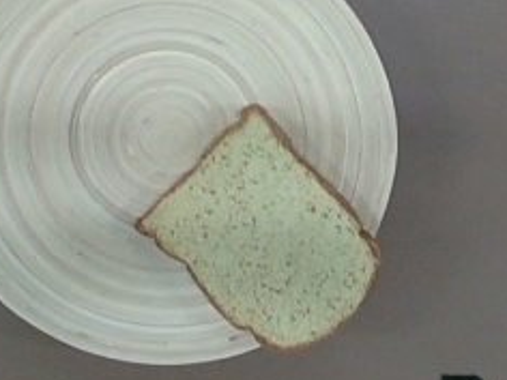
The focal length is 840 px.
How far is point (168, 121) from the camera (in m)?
0.565
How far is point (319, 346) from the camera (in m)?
0.604
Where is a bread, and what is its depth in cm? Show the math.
Location: (278, 250)
Endpoints: (195, 163), (347, 318)
Apparent span = sqrt((347 - 195)^2 + (318 - 163)^2) = 217 px
Real span: about 14.0 cm
Distance = focal length * real span / apparent span = 840 * 14.0 / 217 = 54.2 cm
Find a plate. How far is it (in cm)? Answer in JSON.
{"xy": [117, 50], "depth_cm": 55.2}
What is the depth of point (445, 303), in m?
0.603
